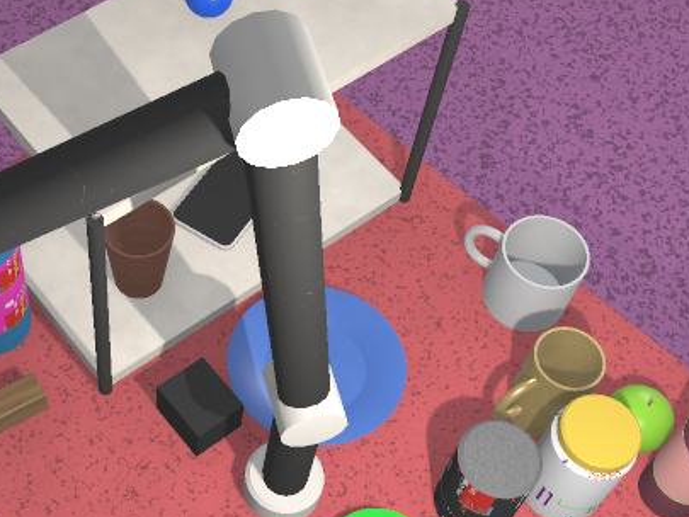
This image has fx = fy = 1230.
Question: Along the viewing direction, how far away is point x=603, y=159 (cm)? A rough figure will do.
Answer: 266

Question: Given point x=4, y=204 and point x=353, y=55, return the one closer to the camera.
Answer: point x=4, y=204

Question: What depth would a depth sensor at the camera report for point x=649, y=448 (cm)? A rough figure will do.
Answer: 118

